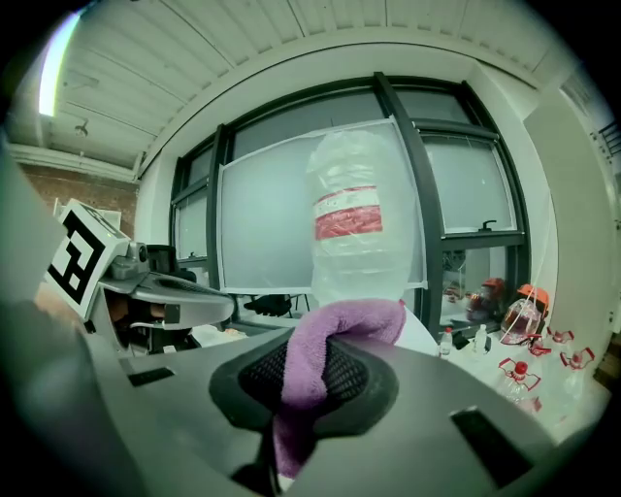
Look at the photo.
The distance between the camera and the point at <302, 215> comes out to 1.003 metres.
The point at <235, 184> lies at roughly 1.174 metres from the camera.
As far as I can tell, the point at <191, 235> is 1.354 metres from the camera.
The range from the camera to the point at <272, 170> is 1.061 metres.
The point at <215, 204> has a depth from the camera of 1.189 metres.
The depth of the point at <223, 278> is 1.221 metres.
The image puts the point at <267, 348> at a depth of 0.068 metres.
distance from the point at <272, 170> to the point at <235, 184> is roughly 0.393 metres
